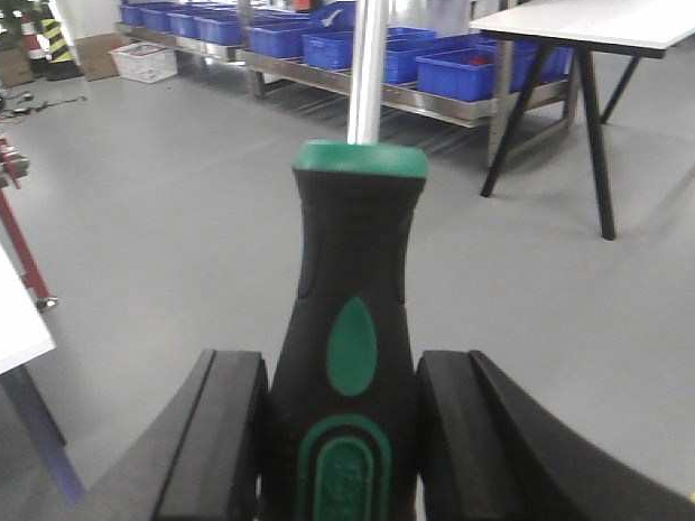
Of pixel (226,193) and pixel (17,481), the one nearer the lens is pixel (17,481).
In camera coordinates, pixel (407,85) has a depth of 2.7 m.
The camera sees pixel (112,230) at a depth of 2.4 m.
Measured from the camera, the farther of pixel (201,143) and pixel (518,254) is pixel (201,143).
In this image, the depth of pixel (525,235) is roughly 2.1 m.
